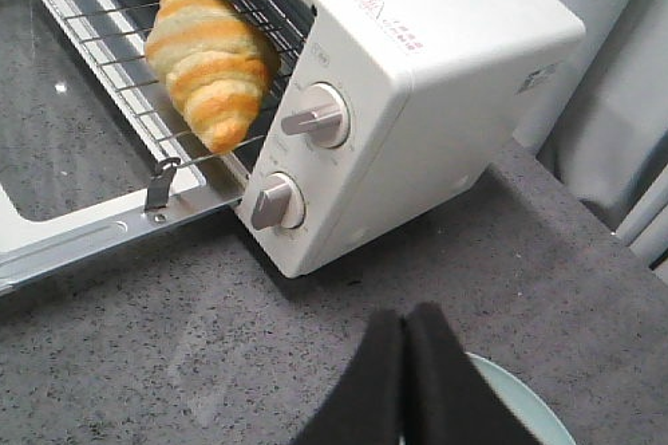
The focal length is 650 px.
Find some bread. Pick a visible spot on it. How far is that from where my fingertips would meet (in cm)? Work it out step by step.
Where the fingertips would meet: at (414, 357), depth: about 11.7 cm
Bread: at (216, 65), depth: about 40.3 cm
Forward = object depth - fingertip depth = 40.3 - 11.7 = 28.6 cm
Right of the fingertips: about -12.0 cm
Down from the fingertips: about -10.2 cm
Straight-line distance = sqrt(forward^2 + right^2 + down^2) = sqrt(28.6^2 + (-12.0)^2 + (-10.2)^2) = 32.6 cm
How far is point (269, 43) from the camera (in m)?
0.436
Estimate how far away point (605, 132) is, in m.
0.692
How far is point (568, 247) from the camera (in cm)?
64.0
